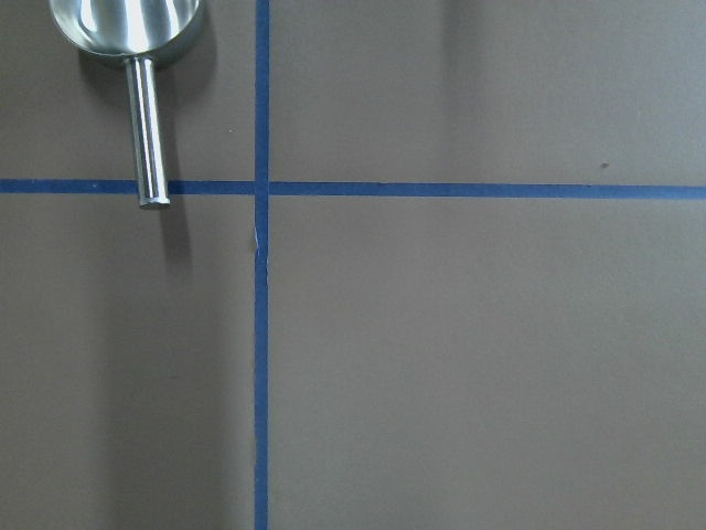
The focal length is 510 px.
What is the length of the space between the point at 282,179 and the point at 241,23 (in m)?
0.117

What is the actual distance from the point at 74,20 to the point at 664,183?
1.438 feet

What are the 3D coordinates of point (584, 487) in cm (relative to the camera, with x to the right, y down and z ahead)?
(17.8, 17.3, 39.4)

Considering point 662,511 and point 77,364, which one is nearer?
point 77,364

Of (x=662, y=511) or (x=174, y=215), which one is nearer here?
(x=174, y=215)

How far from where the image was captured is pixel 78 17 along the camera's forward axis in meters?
0.333

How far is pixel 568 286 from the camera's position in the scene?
1.283 ft

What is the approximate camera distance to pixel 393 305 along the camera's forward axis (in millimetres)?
382

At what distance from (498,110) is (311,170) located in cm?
14.8

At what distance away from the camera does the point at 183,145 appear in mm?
369

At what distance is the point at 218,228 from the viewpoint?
1.222ft

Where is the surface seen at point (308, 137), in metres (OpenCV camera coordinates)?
(-0.034, -0.093, 0.376)

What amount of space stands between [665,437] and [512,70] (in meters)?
0.309

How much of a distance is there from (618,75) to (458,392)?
0.892 feet

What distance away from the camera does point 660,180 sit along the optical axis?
39.4 cm

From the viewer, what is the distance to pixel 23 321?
0.363 m

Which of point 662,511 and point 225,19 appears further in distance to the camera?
point 662,511

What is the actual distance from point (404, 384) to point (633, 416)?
7.17 inches

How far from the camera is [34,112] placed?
1.188ft

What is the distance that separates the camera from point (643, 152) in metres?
0.393

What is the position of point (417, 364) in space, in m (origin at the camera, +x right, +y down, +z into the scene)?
(0.048, 0.076, 0.384)
